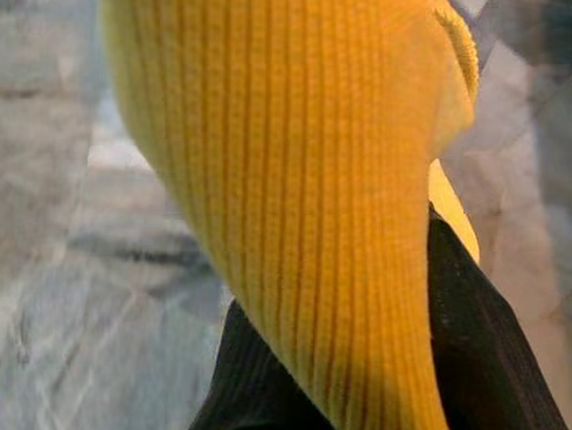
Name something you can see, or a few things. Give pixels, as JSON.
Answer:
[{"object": "yellow fabric", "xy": [291, 171]}]

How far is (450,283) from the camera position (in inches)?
2.57

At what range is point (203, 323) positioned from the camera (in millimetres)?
726

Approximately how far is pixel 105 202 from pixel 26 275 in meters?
0.162

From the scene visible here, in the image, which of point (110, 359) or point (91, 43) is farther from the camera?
point (91, 43)

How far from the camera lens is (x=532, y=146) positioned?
838 mm

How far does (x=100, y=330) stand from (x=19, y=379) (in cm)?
12.3

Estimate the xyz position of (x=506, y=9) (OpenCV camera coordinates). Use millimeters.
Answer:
(481, -448, 979)

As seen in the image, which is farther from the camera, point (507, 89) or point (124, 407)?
point (507, 89)

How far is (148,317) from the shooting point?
2.406ft

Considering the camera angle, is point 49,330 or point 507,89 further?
point 507,89

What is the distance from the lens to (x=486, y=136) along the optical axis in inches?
33.40

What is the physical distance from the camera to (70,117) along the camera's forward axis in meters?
0.896

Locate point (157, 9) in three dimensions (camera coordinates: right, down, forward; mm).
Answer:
(-14, -23, 52)

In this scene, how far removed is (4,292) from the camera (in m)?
0.762

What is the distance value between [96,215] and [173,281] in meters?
0.184

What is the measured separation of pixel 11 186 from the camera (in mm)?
844

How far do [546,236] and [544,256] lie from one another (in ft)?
0.117
